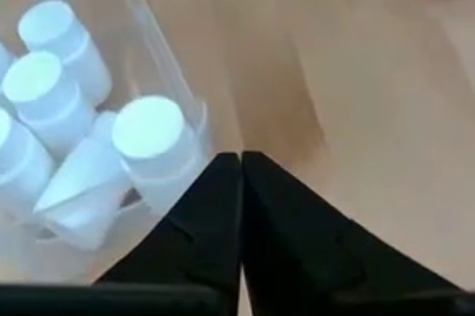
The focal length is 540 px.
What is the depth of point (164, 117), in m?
0.26
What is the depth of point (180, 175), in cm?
26.5
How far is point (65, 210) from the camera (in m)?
0.25
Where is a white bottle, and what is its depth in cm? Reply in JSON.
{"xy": [52, 29], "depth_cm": 32.2}
